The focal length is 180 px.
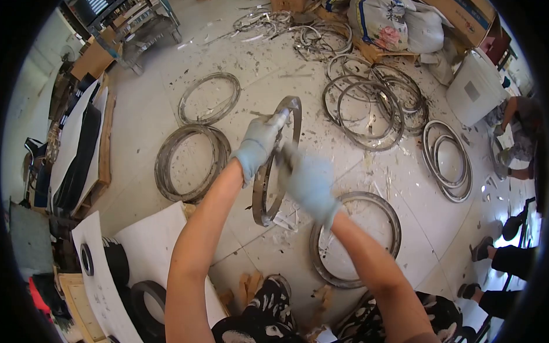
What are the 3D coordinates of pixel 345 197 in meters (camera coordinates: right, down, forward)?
(0.255, 0.093, 0.604)

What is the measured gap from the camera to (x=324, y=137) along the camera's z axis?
0.677 meters

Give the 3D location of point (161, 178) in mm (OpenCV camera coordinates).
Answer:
(-526, 33, 715)

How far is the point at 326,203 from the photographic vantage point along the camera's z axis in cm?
27.6

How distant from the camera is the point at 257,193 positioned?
327 millimetres

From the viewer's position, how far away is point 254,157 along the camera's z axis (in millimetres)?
278

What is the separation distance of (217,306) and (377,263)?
1.561 feet

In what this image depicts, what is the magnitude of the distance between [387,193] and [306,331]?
0.615 metres

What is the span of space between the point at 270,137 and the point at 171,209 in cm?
49.7

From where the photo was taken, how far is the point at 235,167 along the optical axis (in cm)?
27.1

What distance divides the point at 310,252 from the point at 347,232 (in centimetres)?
35.4

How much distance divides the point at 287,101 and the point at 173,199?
2.035 ft

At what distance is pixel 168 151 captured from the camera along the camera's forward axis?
29.86 inches

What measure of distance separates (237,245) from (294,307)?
0.316 metres

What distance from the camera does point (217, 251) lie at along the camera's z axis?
0.612 metres

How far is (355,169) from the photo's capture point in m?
0.628

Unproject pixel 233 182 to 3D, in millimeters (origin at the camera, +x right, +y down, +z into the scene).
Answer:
(-64, 18, 273)

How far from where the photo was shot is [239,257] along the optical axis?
595mm
